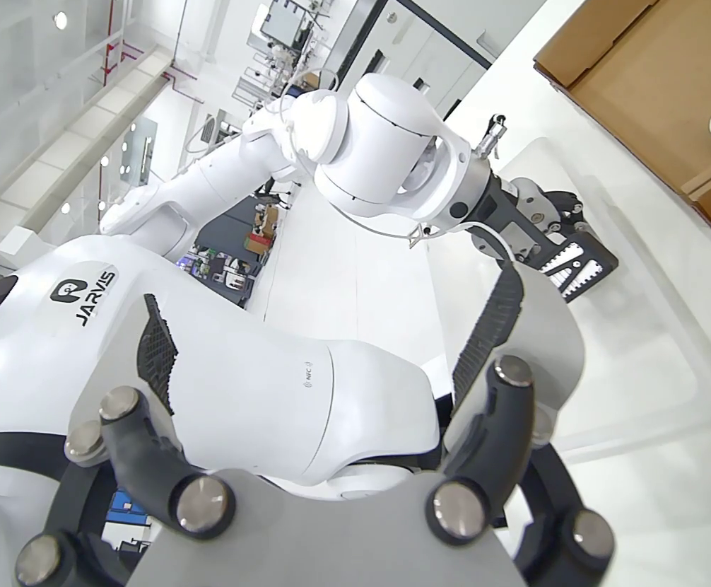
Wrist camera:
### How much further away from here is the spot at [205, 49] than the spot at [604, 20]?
4.66 m

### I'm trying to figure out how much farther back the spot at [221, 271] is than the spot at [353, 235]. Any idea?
1.57 m

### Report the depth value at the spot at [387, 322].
2.04 m

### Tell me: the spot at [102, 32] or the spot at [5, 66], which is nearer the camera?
the spot at [5, 66]

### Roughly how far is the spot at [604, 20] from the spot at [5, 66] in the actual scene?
5.72 m

